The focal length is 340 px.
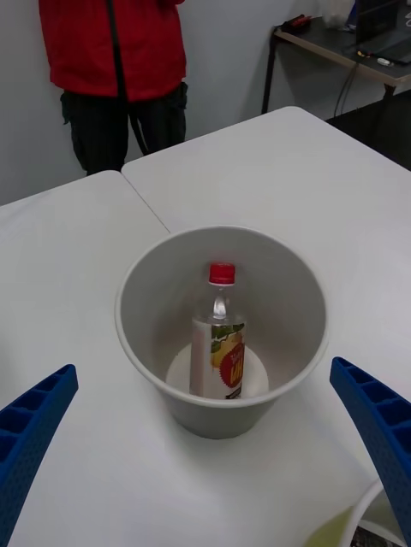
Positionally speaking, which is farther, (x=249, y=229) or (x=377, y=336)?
(x=377, y=336)

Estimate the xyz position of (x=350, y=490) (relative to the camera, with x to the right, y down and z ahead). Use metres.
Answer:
(0.188, 0.272, 0.421)

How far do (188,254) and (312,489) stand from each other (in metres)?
0.337

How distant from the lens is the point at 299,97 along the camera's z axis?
1.997 m

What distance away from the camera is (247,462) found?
17.40 inches

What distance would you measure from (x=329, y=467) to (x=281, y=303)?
0.759 feet

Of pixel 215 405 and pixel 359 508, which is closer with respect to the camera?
pixel 359 508

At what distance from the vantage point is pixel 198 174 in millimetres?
816

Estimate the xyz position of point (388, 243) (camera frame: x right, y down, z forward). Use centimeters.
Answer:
(37.3, -6.6, 67.0)

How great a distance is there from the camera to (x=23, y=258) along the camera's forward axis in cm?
65.8

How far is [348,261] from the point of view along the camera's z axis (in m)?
0.642

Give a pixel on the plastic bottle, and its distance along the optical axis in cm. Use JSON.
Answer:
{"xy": [217, 340], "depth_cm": 39.2}

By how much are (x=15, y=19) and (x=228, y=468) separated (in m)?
1.453

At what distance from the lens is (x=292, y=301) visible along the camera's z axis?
0.388 metres

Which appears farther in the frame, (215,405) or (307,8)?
(307,8)

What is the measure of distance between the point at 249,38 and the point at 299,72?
413 millimetres

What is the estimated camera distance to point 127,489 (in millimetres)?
420

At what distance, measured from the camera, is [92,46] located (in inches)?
38.22
